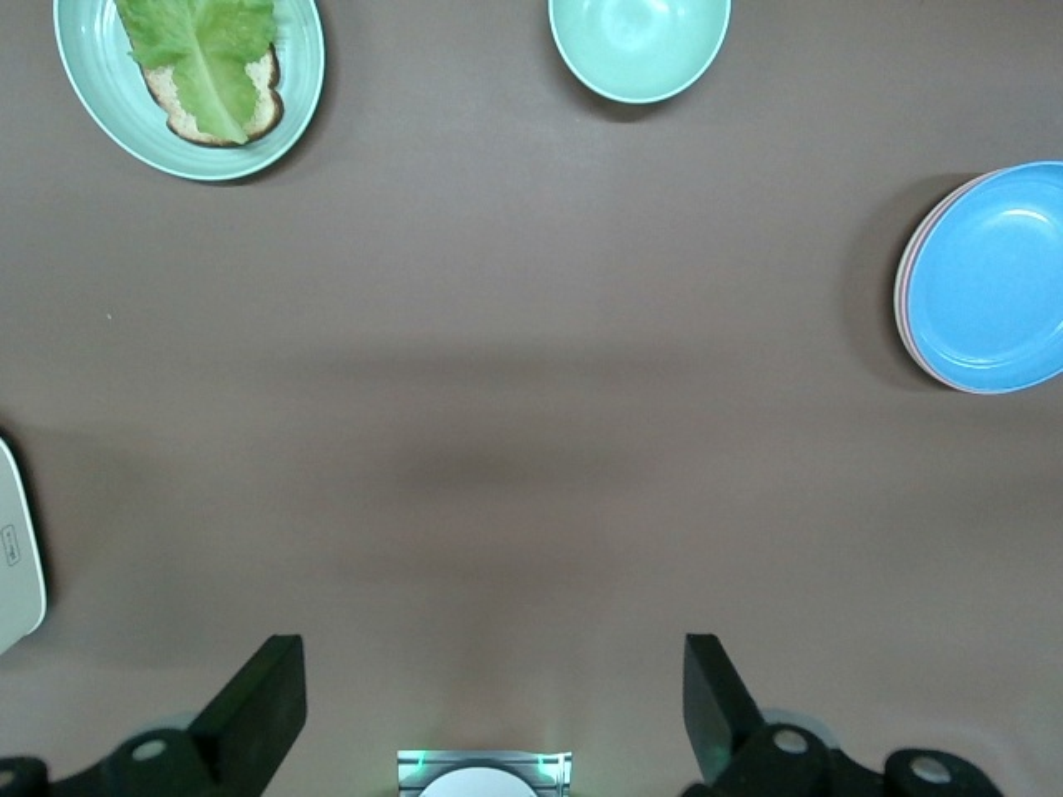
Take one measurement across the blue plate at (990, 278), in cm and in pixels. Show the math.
True size ~ 19.0 cm
Edges: (977, 178), (977, 392)
Apparent size = 392 - 178 = 214 px
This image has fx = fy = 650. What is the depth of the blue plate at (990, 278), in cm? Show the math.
Depth = focal length * true size / apparent size = 650 * 19.0 / 214 = 57.7 cm
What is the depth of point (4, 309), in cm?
56.4
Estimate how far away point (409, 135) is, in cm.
53.6
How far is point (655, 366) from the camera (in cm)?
59.8
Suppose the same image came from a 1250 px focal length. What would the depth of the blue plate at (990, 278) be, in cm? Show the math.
Depth = focal length * true size / apparent size = 1250 * 19.0 / 214 = 111.0 cm
